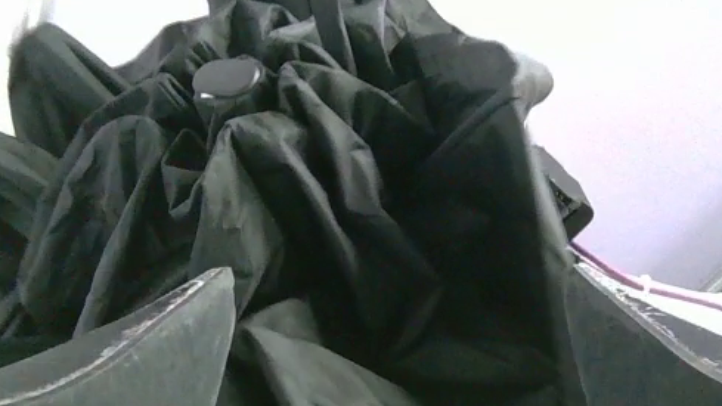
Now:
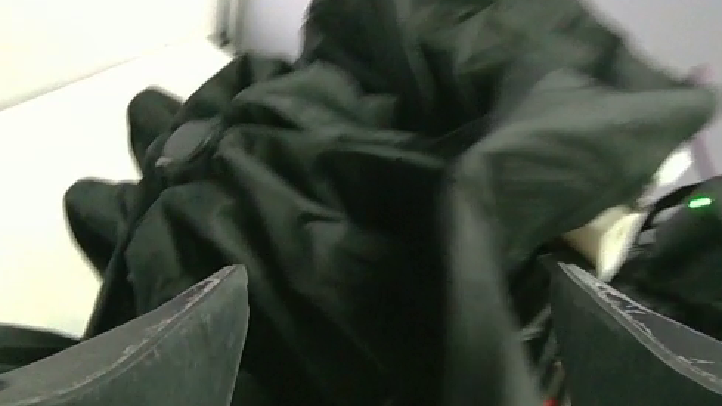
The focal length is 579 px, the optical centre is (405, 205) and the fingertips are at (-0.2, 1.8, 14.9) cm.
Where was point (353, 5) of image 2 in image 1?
out of view
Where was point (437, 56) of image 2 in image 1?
[358, 28]
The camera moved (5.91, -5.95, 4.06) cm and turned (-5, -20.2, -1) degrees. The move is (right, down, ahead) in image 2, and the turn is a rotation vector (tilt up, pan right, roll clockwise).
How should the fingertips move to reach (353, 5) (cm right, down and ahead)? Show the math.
In image 1: out of view, so can't triangulate
Estimated depth ≈ 26.9 cm
Right of the camera = (x − centre x) × depth ÷ focal length = (353 − 405) × 26.9 ÷ 579 = -2.4 cm
Down from the camera = (y − centre y) × depth ÷ focal length = (5 − 205) × 26.9 ÷ 579 = -9.3 cm
Offset = (right, down, depth) − fingertips = (-2.4, -9.3, 26.9) − (-0.2, 1.8, 14.9) = (-2.2, -11.1, 12.0) cm
Is that point where the fingertips would close? no
